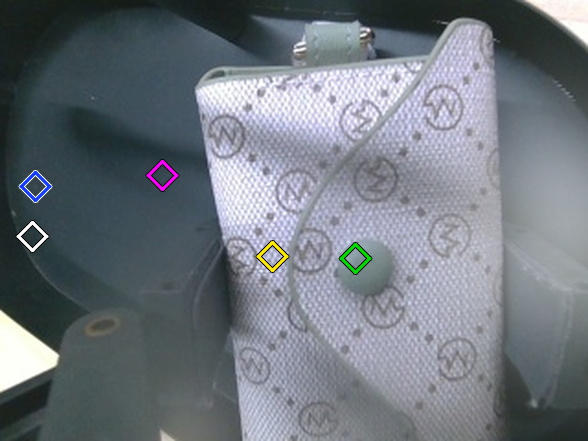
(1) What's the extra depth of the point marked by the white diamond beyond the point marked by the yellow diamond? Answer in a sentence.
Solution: Measured from the camera, the point marked by the white diamond sits behind the point marked by the yellow diamond by 14.6 cm.
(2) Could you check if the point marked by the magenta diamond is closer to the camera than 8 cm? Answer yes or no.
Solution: no
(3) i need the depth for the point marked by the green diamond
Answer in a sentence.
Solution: From where the picture was taken, the point marked by the green diamond is about 7.5 cm away.
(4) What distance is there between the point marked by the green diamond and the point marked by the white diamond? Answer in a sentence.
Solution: Taking depth into account, the point marked by the green diamond and the point marked by the white diamond are 21.5 cm apart.
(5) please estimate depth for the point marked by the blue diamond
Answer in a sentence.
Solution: From where the picture was taken, the point marked by the blue diamond is about 22.2 cm away.
